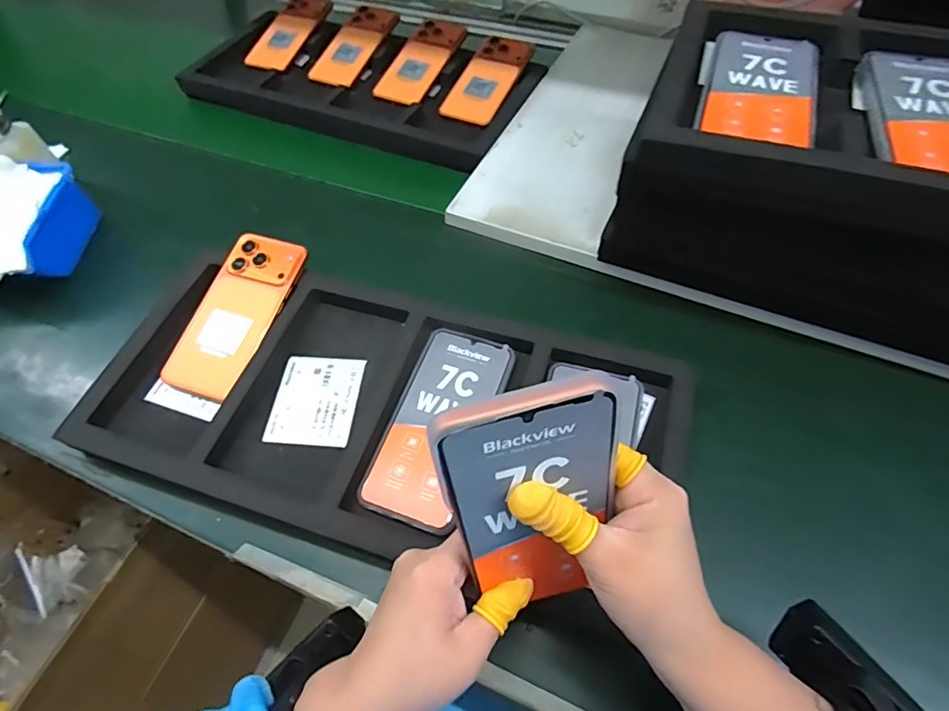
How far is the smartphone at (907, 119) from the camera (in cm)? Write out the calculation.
Opposite edges: (901, 54), (902, 165)
Actual size parallel to the image plane ≈ 7.9 cm
Apparent size = √((902 − 901)² + (165 − 54)²) = 111 px
Focal length ≈ 500 px
Depth = focal length × actual size / apparent size = 500 × 7.9 / 111 = 35.6 cm
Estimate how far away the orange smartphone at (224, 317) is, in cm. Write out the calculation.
Opposite edges: (279, 240), (190, 394)
Actual size parallel to the image plane ≈ 16.5 cm
Apparent size = √((279 − 190)² + (394 − 240)²) = 178 px
Depth = focal length × actual size / apparent size = 500 × 16.5 / 178 = 46.3 cm
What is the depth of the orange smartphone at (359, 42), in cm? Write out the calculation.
Opposite edges: (381, 8), (325, 84)
Actual size parallel to the image plane ≈ 13.9 cm
Apparent size = √((381 − 325)² + (84 − 8)²) = 94 px
Depth = focal length × actual size / apparent size = 500 × 13.9 / 94 = 73.9 cm
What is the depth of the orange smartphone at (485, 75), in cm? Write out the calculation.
Opposite edges: (512, 39), (459, 121)
Actual size parallel to the image plane ≈ 13.2 cm
Apparent size = √((512 − 459)² + (121 − 39)²) = 98 px
Depth = focal length × actual size / apparent size = 500 × 13.2 / 98 = 67.3 cm
